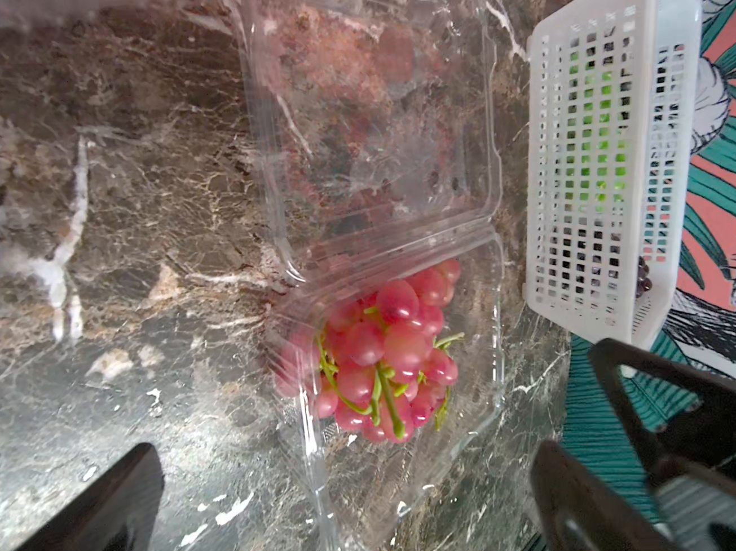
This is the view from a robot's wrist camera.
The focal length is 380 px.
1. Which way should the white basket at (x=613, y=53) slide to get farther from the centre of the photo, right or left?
right
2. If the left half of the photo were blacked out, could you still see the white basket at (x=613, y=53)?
yes
